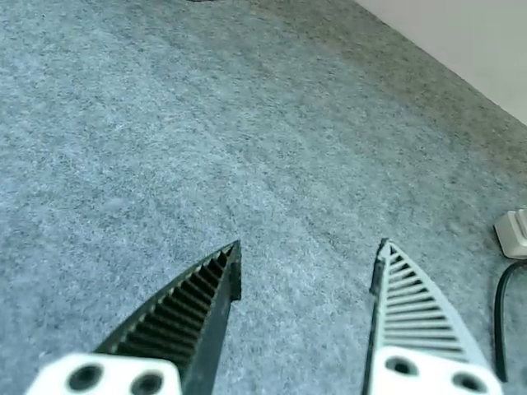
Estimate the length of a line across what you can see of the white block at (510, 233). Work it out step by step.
True size ≈ 3.4 cm
Opposite edges: (510, 211), (510, 257)
Apparent size = 257 − 211 = 46 px
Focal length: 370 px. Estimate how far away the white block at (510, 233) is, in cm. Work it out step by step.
Depth = focal length × true size ÷ apparent size = 370 × 3.4 ÷ 46 = 27.3 cm
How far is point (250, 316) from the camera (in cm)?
19.2
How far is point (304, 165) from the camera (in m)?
0.271
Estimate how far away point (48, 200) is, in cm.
20.4
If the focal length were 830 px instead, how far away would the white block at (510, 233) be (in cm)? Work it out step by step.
Depth = focal length × true size ÷ apparent size = 830 × 3.4 ÷ 46 = 61.3 cm
